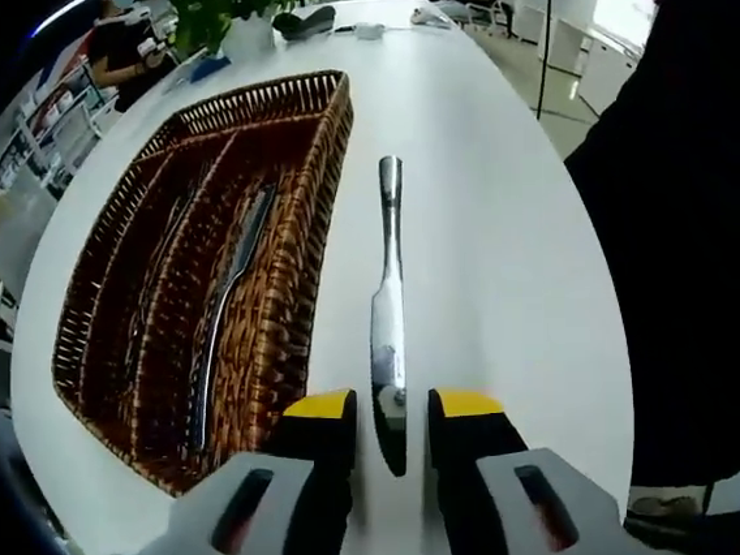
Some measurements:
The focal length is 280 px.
### Check if point 155,306 is closer to camera than point 577,287. Reply YES or NO.
YES

### Of the two, point 558,388 and point 220,321, which is closest to the camera?
In the depth comparison of point 558,388 and point 220,321, the closer one is point 558,388.

### What's nearer the camera in this picture, point 523,154 or point 546,315?
The nearer to the camera, of point 523,154 and point 546,315, is point 546,315.

### What is the distance between the camera and point 426,476, in centimeters?
Along the camera's viewing axis, point 426,476 is 11.5 cm out.

### So how far is point 426,476 from point 577,287, in centimeters?
The Euclidean distance from point 426,476 to point 577,287 measures 15.7 cm.

